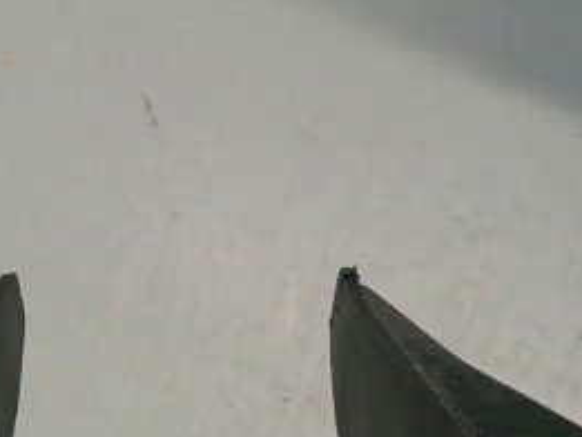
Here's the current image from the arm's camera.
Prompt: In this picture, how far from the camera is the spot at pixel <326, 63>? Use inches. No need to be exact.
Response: About 8 in.

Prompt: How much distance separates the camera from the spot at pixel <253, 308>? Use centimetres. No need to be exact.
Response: Looks like 23 cm.

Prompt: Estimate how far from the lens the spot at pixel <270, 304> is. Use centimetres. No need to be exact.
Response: Close to 23 cm.

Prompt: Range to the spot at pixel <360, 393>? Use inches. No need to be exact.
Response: About 5 in.

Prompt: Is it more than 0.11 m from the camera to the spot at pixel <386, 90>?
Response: Yep

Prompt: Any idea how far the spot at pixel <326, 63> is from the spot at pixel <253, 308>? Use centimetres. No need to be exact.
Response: ~6 cm

